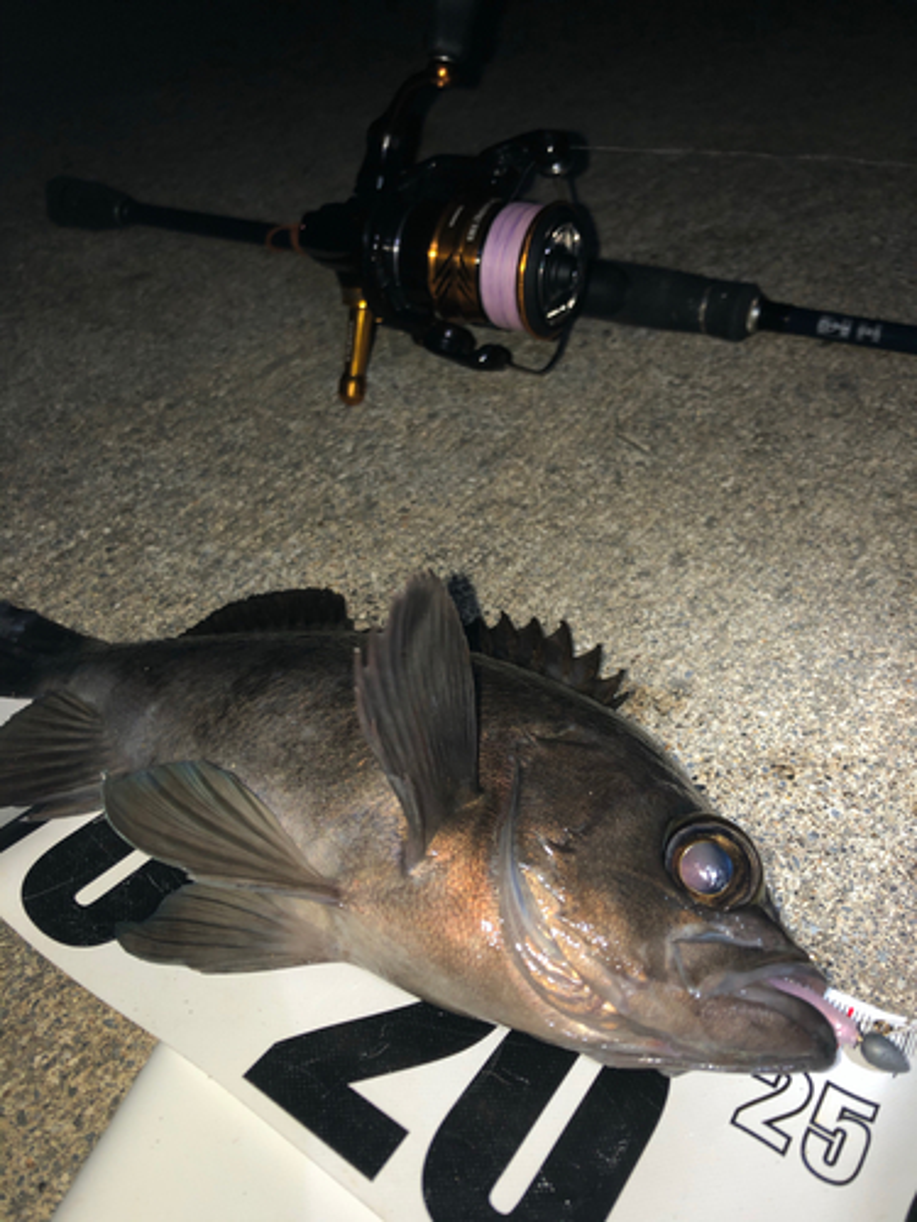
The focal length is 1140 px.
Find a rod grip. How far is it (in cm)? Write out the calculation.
Position in the image: (671, 299)
Edges: (588, 287), (754, 314)
Apparent size = √((754 - 588)² + (314 - 287)²) = 168 px
True size ≈ 5.9 cm
Depth = focal length × true size / apparent size = 1140 × 5.9 / 168 = 40.0 cm
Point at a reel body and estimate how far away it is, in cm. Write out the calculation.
Position in the image: (451, 240)
Edges: (304, 250), (585, 230)
Apparent size = √((585 - 304)² + (250 - 230)²) = 282 px
True size ≈ 9.3 cm
Depth = focal length × true size / apparent size = 1140 × 9.3 / 282 = 37.6 cm
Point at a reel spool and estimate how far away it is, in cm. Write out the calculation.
Position in the image: (507, 265)
Edges: (426, 255), (583, 277)
Apparent size = √((583 - 426)² + (277 - 255)²) = 159 px
True size ≈ 5.1 cm
Depth = focal length × true size / apparent size = 1140 × 5.1 / 159 = 36.6 cm
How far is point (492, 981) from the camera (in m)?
0.24
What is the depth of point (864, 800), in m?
0.30
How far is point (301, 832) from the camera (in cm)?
25.9
